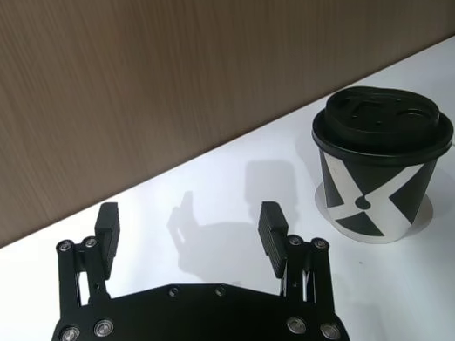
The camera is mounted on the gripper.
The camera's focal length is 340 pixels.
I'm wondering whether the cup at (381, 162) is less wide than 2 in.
Nope.

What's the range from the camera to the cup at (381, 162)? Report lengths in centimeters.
21.5 cm.

